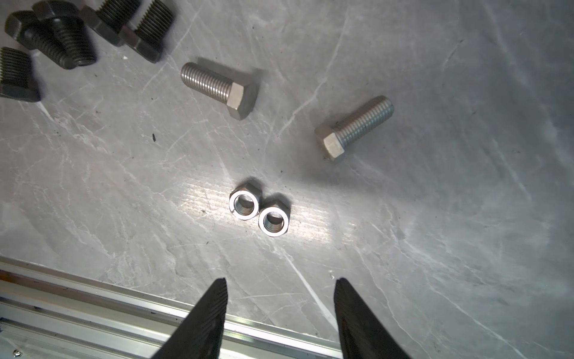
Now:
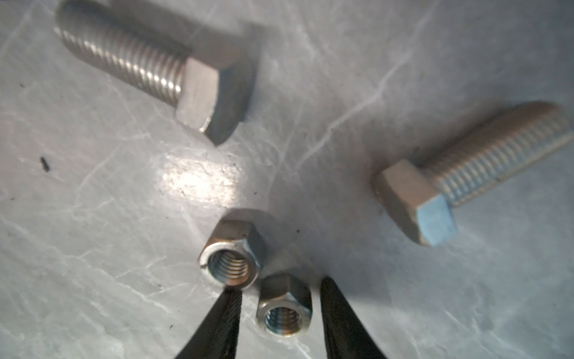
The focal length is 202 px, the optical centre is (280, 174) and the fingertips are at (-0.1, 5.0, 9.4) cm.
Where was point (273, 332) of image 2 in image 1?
[268, 230]
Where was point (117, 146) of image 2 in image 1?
[191, 126]
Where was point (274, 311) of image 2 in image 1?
[268, 215]
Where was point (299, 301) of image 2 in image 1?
[282, 209]
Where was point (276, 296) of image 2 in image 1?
[269, 206]
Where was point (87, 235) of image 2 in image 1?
[167, 178]
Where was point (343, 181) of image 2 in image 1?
[303, 140]
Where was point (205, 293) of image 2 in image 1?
[229, 216]
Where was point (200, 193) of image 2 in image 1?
[230, 151]
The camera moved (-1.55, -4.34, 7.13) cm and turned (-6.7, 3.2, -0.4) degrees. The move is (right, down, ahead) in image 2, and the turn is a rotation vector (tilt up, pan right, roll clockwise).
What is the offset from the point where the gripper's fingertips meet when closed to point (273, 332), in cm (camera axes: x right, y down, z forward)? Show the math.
Match in image 1: (268, 230)
Lens distortion: small
With the camera's turn undone = (268, 230) rotated by (6.7, -3.2, 0.4) degrees = (257, 205)
Disparity in y = 205 - 332 = -127 px
Pixels from centre = 205 - 174 = 31 px
Depth = (focal length * move down - pixels from centre * move ahead) / disparity = (202 * (-4.34) - 31 * 7.13) / (-127) = (-876.68 - 221.03) / (-127) = -1097.71 / (-127) = 8.6 cm
Right of the camera ~ -0.3 cm
Down from the camera ~ 6.4 cm
From the fingertips = (right, down, depth) - fingertips = (-0.3, 6.4, 8.6) - (-0.1, 5.0, 9.4) = (-0.2, 1.4, -0.8) cm
Between the fingers? yes
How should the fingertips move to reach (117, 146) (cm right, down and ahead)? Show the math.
Match in image 1: (191, 126)
Lens distortion: small
With the camera's turn undone = (191, 126) rotated by (6.7, -3.2, 0.4) degrees = (174, 98)
Disparity in x = 174 - 117 = 57 px
Pixels from centre = 174 - 280 = -106 px
Depth = (focal length * move right - pixels from centre * move ahead) / disparity = (202 * (-1.55) - (-106) * 7.13) / 57 = (-313.1 - (-755.78)) / 57 = 442.68 / 57 = 7.8 cm
Right of the camera = (x - centre x) * depth / focal length = (117 - 280) * 7.8 / 202 = -6.3 cm
Down from the camera = (y - centre y) * depth / focal length = (146 - 174) * 7.8 / 202 = -1.1 cm
From the fingertips = (right, down, depth) - fingertips = (-6.3, -1.1, 7.8) - (-0.1, 5.0, 9.4) = (-6.2, -6.1, -1.6) cm
Between the fingers? no
